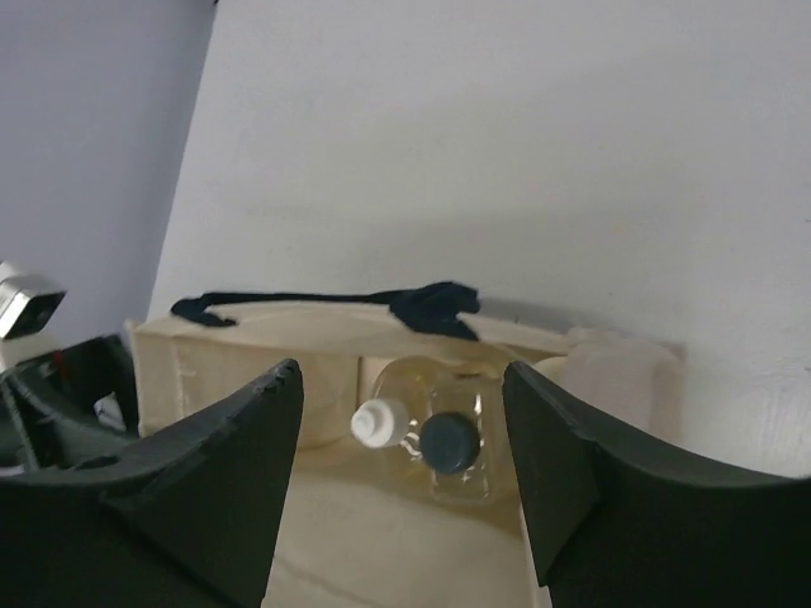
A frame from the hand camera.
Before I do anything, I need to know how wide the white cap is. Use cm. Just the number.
3.6
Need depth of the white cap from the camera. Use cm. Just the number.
30.5
